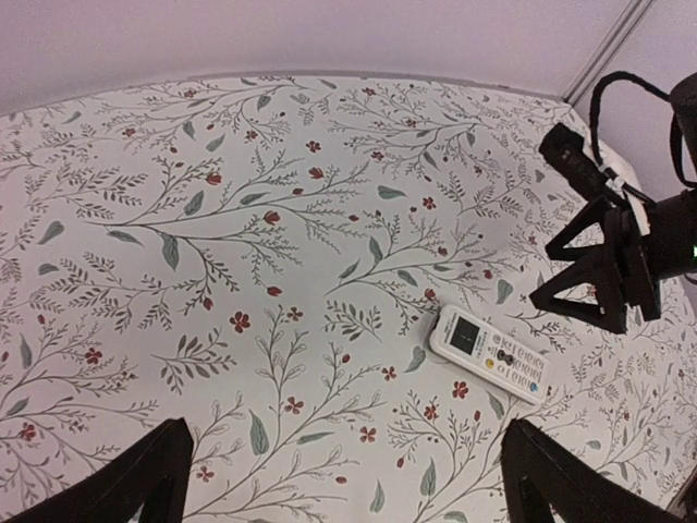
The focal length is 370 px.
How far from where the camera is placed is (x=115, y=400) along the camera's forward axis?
9.16 inches

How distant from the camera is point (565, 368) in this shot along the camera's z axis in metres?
0.34

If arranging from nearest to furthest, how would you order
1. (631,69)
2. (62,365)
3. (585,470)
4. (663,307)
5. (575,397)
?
(585,470), (62,365), (575,397), (663,307), (631,69)

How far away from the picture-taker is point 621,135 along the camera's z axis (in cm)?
60.5

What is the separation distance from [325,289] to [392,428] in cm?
13.1

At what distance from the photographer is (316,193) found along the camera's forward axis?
1.213ft

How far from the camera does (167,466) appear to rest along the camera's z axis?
0.08 m

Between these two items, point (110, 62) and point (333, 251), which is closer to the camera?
point (333, 251)

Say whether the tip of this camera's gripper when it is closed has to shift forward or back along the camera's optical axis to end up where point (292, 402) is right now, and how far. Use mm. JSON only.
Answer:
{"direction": "forward", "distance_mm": 176}

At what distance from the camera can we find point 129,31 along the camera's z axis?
0.34 m

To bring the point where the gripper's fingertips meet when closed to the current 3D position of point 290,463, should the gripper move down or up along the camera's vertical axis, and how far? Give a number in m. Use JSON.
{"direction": "down", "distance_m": 0.101}

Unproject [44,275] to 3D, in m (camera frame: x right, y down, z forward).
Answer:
(-0.272, 0.017, 0.259)

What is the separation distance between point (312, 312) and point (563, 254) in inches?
9.20

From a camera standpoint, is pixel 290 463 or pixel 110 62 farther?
pixel 110 62

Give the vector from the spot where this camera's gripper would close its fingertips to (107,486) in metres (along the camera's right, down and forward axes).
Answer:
(-0.050, -0.005, -0.037)

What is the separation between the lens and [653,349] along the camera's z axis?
15.28 inches

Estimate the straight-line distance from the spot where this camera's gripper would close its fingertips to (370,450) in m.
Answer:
0.20

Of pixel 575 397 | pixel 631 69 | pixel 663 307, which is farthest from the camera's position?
pixel 631 69

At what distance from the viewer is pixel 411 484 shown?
0.836 ft

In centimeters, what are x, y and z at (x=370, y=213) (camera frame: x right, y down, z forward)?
(2.5, -4.3, 37.3)

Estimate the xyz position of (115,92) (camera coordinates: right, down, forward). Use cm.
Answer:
(-29.2, -20.8, 37.9)

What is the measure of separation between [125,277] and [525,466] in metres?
0.31

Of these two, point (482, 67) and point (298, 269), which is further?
point (482, 67)

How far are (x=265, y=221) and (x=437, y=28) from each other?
40.3cm

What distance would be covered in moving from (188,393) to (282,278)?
0.12 m

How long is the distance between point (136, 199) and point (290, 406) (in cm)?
23.8

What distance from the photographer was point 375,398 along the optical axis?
0.28 m
